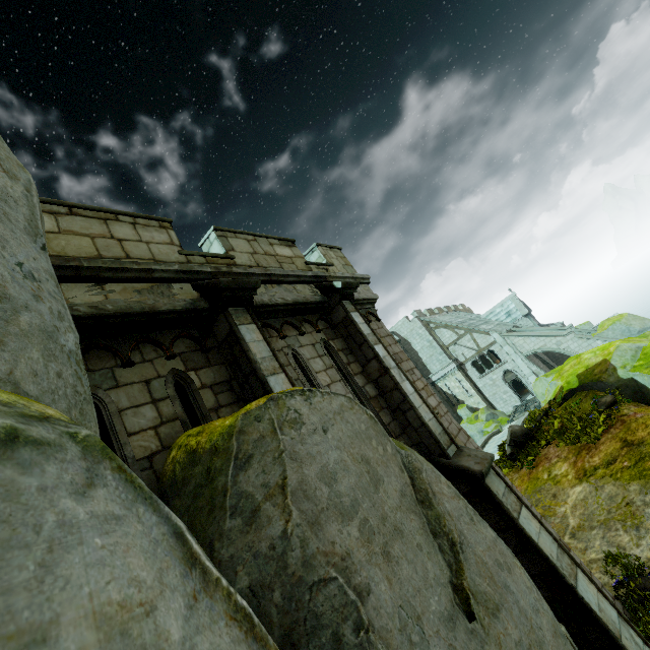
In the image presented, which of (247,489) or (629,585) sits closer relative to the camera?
(247,489)

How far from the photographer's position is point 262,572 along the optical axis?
2.17m

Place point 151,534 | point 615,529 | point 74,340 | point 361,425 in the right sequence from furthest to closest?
point 615,529
point 361,425
point 74,340
point 151,534

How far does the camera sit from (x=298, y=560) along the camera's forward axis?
2.19 m

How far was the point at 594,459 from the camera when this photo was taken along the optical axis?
35.7 feet

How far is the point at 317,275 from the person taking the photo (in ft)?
25.2

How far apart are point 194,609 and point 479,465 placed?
5955 mm

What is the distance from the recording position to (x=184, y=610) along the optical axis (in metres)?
1.07

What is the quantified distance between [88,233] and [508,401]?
121 feet

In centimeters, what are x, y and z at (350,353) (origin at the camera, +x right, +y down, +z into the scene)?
(57, 64, 714)

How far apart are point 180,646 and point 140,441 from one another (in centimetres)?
305

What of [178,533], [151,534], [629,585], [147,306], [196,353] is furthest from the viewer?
[629,585]

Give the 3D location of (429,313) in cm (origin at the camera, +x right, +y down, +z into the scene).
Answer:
(1316, -148, 4109)

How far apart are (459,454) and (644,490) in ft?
22.1

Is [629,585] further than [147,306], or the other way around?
[629,585]

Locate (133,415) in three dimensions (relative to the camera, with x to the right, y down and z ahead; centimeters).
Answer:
(-216, 103, 367)

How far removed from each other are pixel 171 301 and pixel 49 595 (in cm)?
436

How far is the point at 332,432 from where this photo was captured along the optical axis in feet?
9.69

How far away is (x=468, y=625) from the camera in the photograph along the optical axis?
2.51 meters

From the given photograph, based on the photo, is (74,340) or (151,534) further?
(74,340)

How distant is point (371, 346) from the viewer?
692 centimetres

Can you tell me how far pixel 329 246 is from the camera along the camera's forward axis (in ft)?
31.3

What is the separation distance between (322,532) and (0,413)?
2.04 metres
